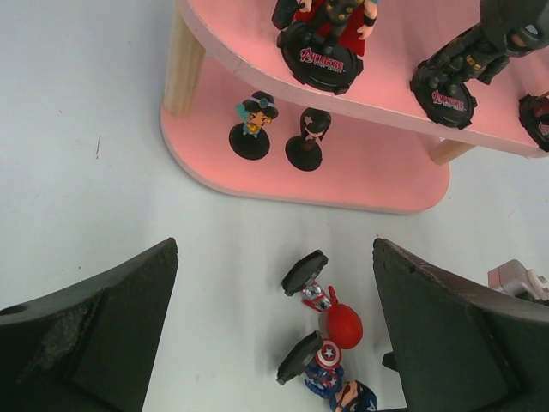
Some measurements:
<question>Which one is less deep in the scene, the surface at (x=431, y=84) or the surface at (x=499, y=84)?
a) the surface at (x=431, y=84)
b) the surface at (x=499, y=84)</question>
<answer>a)</answer>
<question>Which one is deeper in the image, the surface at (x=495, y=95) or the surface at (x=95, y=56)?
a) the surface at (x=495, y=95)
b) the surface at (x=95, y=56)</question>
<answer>b)</answer>
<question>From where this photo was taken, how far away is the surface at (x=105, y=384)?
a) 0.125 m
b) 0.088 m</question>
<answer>b)</answer>
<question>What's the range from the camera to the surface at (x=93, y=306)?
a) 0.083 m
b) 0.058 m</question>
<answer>a)</answer>
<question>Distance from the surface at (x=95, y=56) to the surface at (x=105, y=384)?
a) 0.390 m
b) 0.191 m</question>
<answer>a)</answer>
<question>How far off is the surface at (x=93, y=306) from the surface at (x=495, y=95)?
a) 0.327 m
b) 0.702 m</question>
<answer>a)</answer>
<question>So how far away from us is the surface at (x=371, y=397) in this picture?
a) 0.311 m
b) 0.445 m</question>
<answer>a)</answer>
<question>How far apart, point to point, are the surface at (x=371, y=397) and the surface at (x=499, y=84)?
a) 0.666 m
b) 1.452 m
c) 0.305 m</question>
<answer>c)</answer>
